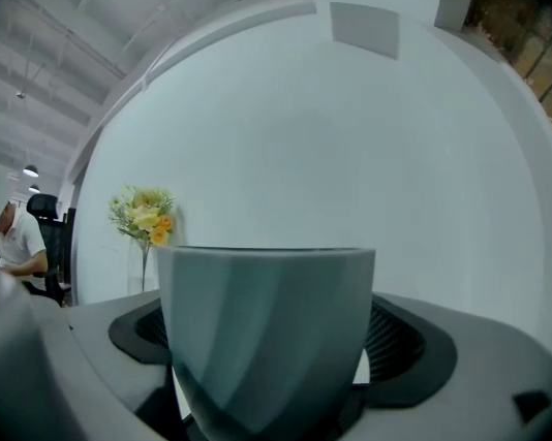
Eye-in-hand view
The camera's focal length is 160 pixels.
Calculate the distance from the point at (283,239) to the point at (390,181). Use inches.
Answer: approx. 8.2 inches
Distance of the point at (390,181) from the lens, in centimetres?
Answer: approx. 22.8 centimetres
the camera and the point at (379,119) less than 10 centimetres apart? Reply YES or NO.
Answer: NO
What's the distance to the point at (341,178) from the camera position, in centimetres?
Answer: approx. 25.4 centimetres
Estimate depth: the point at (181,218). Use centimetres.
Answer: approx. 34.4 centimetres
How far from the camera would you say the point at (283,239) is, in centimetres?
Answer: approx. 26.8 centimetres
